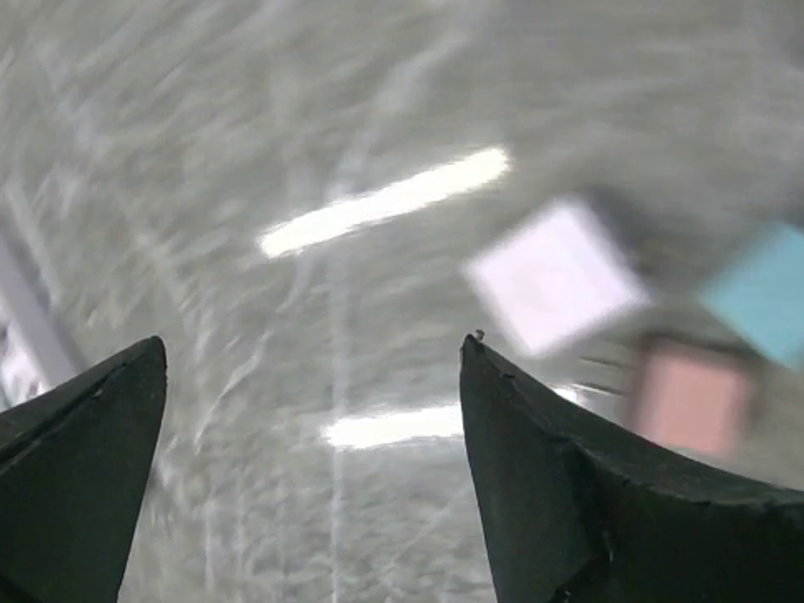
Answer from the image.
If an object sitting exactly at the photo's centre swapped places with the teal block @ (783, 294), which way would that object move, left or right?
right
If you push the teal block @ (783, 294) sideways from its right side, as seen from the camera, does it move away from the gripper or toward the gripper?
toward the gripper
